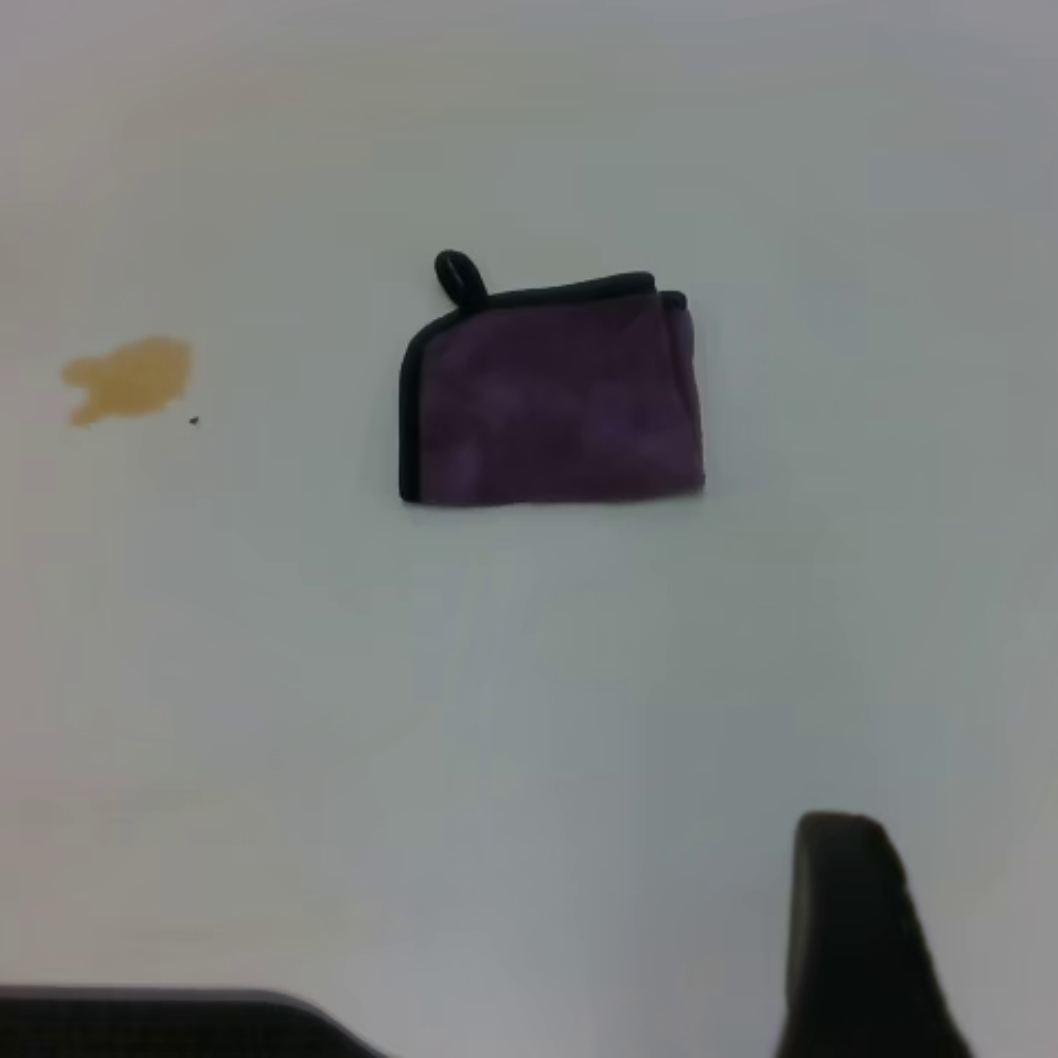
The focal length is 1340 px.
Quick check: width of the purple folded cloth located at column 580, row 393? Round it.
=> 13 cm
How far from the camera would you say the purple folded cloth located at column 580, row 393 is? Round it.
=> 58 cm
